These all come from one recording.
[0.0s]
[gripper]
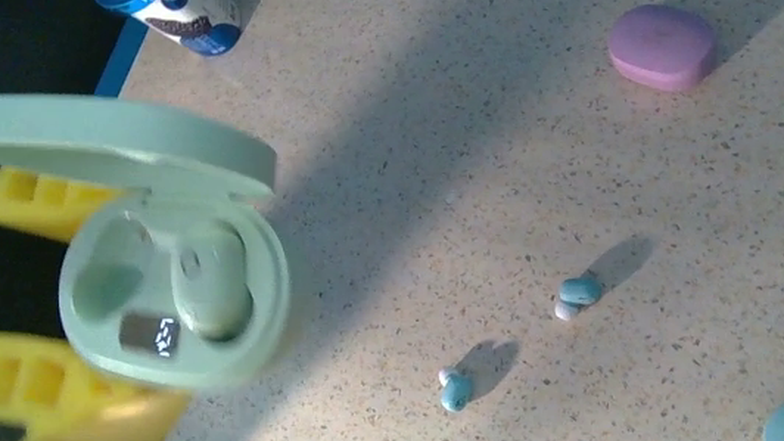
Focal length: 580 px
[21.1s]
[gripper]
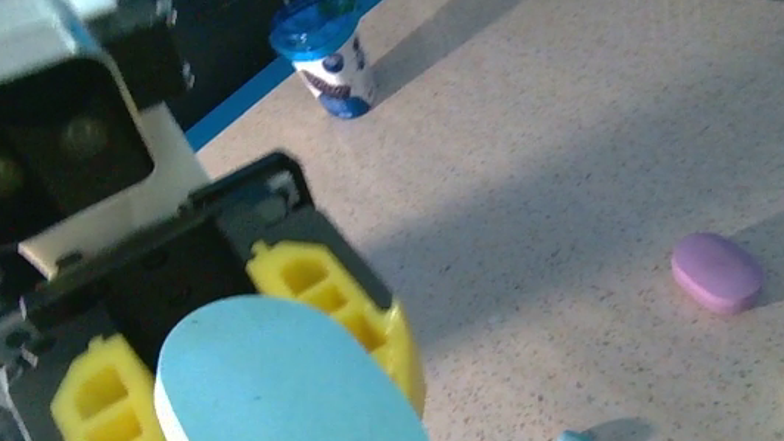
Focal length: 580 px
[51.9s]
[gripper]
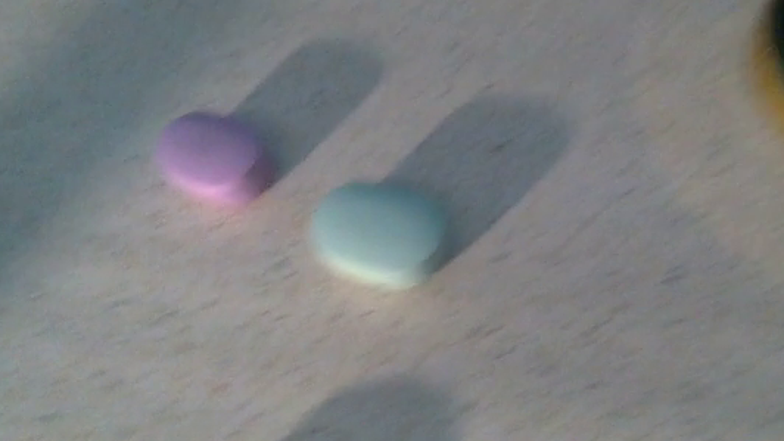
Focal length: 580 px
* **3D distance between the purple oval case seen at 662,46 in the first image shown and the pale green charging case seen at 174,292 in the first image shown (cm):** 30.2
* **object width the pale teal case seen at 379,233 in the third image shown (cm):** 6.1
